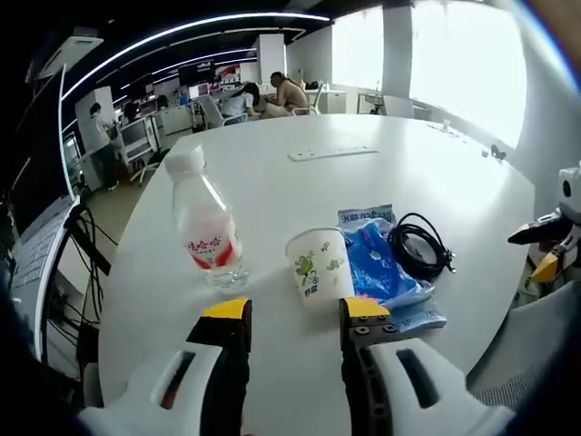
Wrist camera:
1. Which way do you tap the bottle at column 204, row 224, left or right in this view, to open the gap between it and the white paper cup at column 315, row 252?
left
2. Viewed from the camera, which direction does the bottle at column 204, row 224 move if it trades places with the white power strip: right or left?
right
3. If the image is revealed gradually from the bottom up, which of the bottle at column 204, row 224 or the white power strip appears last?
the white power strip
